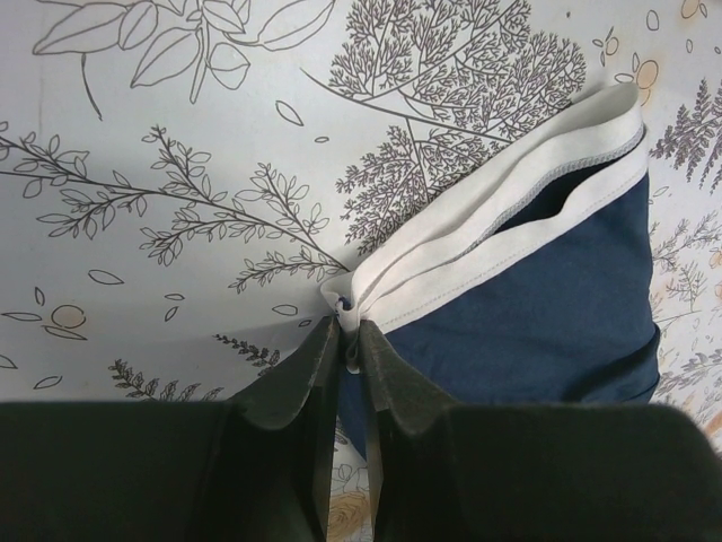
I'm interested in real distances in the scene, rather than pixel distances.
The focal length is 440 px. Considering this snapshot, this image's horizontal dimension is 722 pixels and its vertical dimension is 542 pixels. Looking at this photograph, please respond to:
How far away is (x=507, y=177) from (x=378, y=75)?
0.189 feet

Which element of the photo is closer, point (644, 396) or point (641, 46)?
point (641, 46)

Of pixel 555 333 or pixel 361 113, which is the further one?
pixel 555 333

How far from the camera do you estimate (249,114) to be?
108 mm

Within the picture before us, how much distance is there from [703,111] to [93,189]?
0.225 m

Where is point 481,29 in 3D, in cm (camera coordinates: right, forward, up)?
(3.6, 12.2, 6.8)

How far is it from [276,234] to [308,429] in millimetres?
68

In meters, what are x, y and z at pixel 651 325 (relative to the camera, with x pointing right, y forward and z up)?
(0.152, 0.222, -0.026)

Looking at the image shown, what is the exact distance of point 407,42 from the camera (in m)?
0.115

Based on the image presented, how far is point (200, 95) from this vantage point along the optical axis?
0.331 ft

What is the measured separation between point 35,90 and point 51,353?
65 mm

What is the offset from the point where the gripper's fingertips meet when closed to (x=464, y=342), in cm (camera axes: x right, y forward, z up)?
(4.6, 2.5, -0.9)

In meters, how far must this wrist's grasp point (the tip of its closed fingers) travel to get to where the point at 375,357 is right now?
0.045

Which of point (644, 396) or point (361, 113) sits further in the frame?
point (644, 396)

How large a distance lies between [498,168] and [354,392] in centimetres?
9.3

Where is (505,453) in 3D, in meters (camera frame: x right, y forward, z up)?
(0.011, 0.032, -0.013)

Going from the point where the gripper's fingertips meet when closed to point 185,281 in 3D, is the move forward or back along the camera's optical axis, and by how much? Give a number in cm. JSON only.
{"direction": "back", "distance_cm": 2.8}

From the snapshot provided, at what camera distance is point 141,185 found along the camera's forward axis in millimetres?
105

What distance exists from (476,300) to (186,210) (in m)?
0.106

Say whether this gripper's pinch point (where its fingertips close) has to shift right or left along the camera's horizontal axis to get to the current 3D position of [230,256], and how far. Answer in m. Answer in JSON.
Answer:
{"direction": "left", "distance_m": 0.032}

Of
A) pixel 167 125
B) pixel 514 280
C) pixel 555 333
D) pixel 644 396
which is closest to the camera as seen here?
pixel 167 125

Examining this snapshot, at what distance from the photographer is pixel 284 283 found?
0.135m

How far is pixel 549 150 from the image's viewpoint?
148mm

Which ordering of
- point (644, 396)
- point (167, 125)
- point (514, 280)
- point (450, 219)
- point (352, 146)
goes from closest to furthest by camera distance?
point (167, 125), point (352, 146), point (450, 219), point (514, 280), point (644, 396)

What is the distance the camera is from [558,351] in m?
0.199

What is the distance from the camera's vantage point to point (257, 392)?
8.4 cm

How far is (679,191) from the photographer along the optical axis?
202 millimetres
